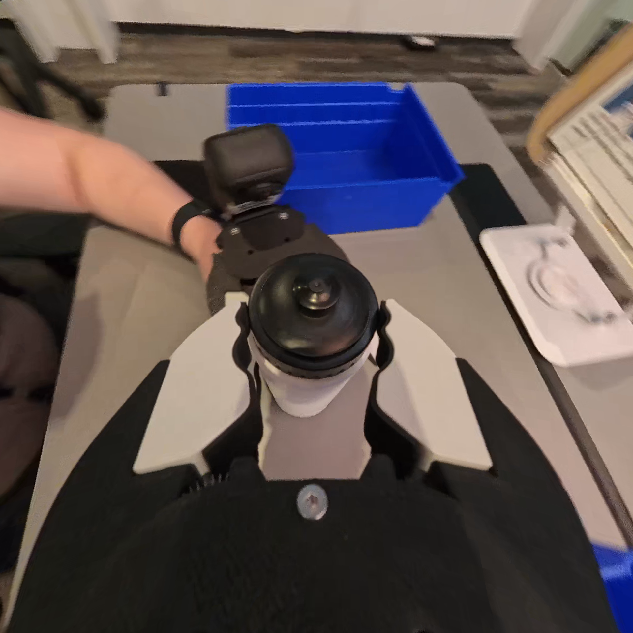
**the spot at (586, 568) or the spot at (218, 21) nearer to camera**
The spot at (586, 568).

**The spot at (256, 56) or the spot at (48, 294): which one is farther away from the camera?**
The spot at (256, 56).

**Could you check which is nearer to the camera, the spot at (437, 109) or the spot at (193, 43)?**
The spot at (437, 109).

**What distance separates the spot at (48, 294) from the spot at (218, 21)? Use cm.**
Around 264.3 cm.

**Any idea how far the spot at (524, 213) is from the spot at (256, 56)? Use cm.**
Around 248.3 cm.

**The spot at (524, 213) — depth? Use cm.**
Around 47.1 cm.

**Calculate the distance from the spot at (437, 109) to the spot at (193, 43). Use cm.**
Around 243.8 cm.

